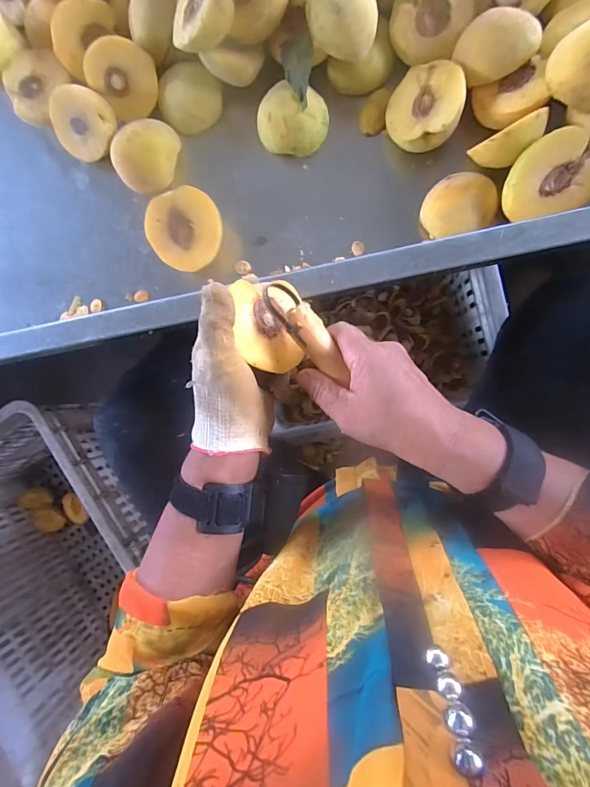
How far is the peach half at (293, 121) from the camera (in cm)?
37.6
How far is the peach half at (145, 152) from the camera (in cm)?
39.2
